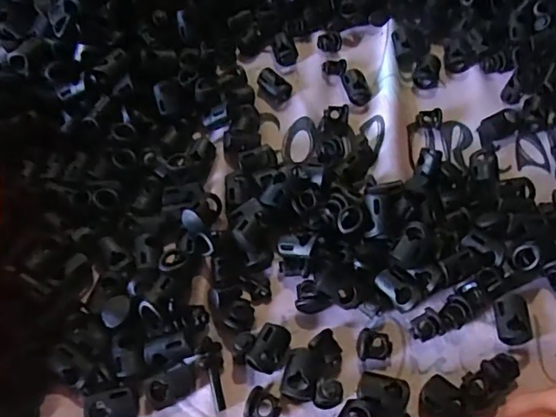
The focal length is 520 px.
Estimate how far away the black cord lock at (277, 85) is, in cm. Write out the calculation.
Edge pixels: (258, 74), (289, 98)
True span ≈ 2.2 cm
Span in pixels = √((289 − 258)² + (98 − 74)²) = 39 px
Distance = focal length × true span ÷ span in pixels = 520 × 2.2 ÷ 39 = 29.3 cm
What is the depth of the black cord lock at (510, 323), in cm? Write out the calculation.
Edge pixels: (508, 294), (517, 345)
True span ≈ 2.3 cm
Span in pixels = √((517 − 508)² + (345 − 294)²) = 52 px
Distance = focal length × true span ÷ span in pixels = 520 × 2.3 ÷ 52 = 23.0 cm
